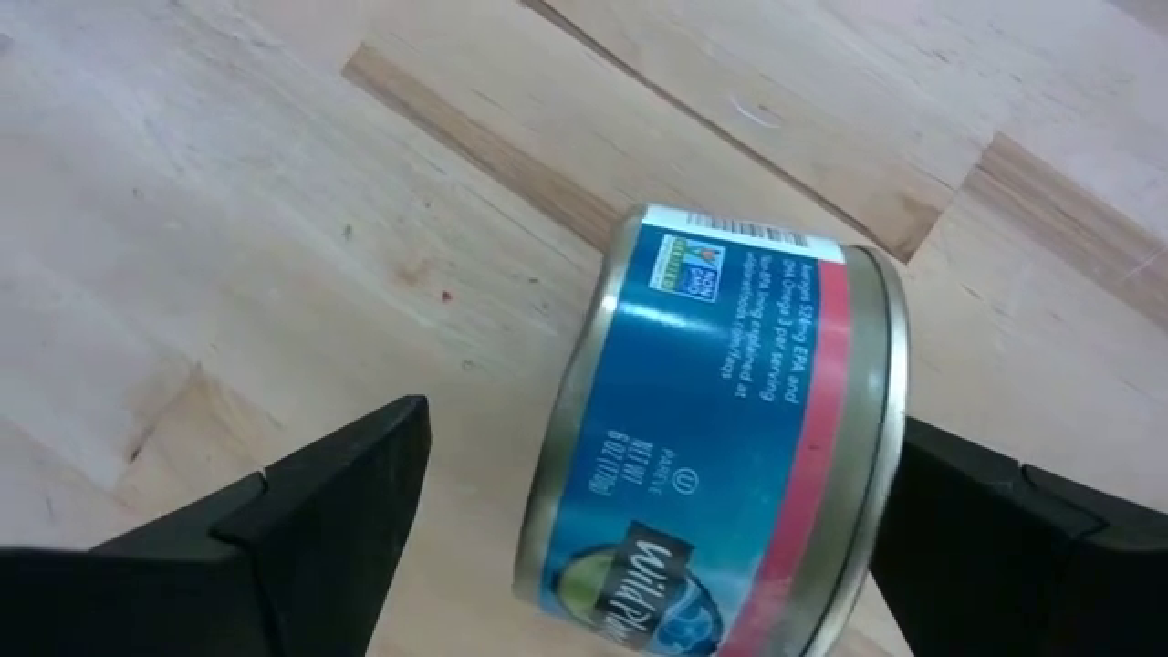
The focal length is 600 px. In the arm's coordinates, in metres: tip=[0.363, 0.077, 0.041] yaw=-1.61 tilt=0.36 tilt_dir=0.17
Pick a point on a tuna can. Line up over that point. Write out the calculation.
Tuna can: pixel (732, 438)
Going straight down, the gripper lands at: (638, 426)
Offset right in the picture ≈ 0.012 m
Offset up in the picture ≈ 0.003 m
Picture right, in the arm's axes = (cos(yaw), sin(yaw)) = (cos(-1.61), sin(-1.61)) = (-0.039, -0.999)
Picture up, in the arm's axes = (-sin(yaw), cos(yaw)) = (0.999, -0.039)
Move = offset right × picture right + offset up × picture up = 0.012 × (-0.039, -0.999) + 0.003 × (0.999, -0.039) = (0.003, -0.012) m
New position = tip + move = (0.363, 0.077) + (0.003, -0.012) = (0.366, 0.065) m
Distance to move = √(0.003² + (-0.012)²) = 0.012 m
Lined up to begin with (within 0.02 m)? 0.012 < 0.02, so yes
